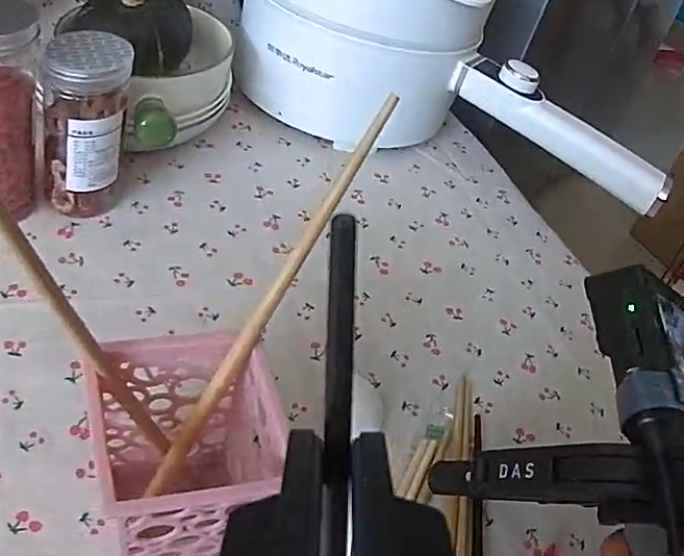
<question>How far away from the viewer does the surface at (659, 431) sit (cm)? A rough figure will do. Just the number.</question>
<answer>21</answer>
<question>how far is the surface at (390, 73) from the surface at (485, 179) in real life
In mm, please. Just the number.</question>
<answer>155</answer>
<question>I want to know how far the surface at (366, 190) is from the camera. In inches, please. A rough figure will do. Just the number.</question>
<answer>21</answer>
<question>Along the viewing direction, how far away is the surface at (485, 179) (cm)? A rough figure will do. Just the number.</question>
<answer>60</answer>
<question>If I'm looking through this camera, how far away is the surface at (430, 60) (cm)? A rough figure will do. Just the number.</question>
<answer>50</answer>
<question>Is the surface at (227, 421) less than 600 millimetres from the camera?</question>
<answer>Yes</answer>
